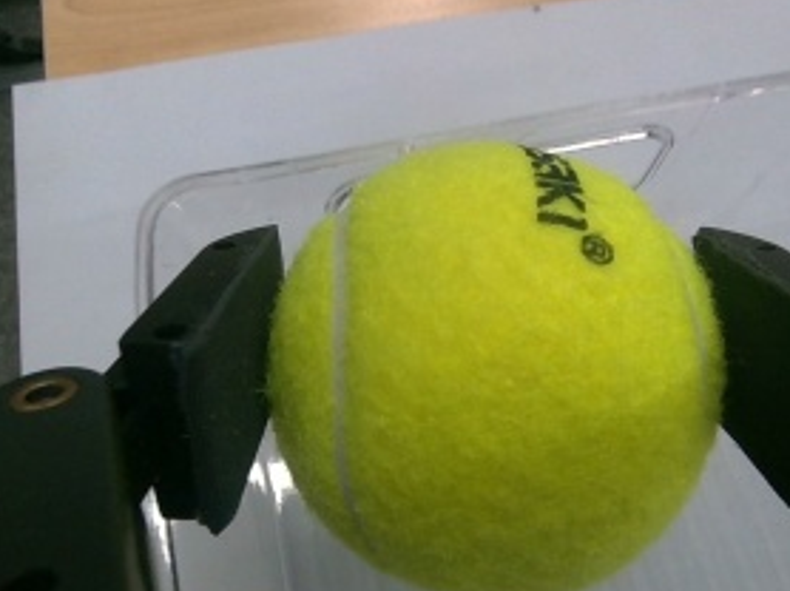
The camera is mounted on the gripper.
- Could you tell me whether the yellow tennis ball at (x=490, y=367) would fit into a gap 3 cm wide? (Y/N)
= N
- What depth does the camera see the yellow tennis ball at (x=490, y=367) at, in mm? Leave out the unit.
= 75
